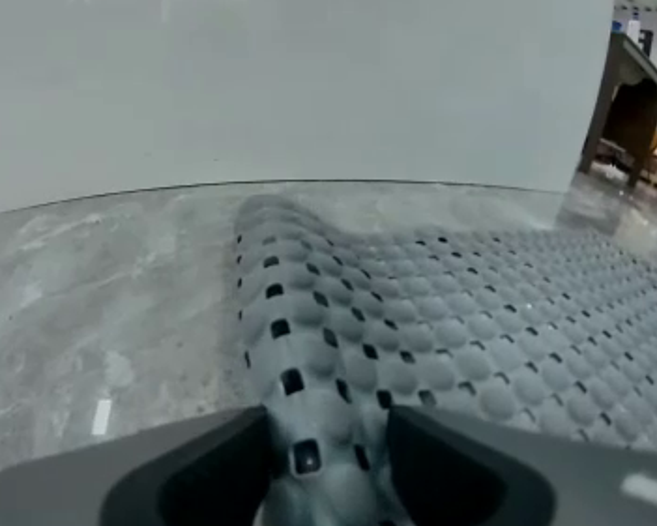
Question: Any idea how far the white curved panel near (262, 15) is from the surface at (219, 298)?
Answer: around 0.361 metres

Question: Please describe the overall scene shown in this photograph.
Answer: A grey, bumpy mat with rows of small holes lies on a glossy, marbled grey surface, with a raised fold between the dark fingers of a gripper. A plain, pale panel stands behind it. Part of a dark piece of furniture is visible in the upper right corner.

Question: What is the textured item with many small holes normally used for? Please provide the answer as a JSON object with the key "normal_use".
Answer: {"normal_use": "providing a non-slip surface to stand on, typically in a bath or shower"}

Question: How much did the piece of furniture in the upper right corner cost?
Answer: The photo does not show what the piece of furniture cost.

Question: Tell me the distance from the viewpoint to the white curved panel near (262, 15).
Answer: around 0.294 metres

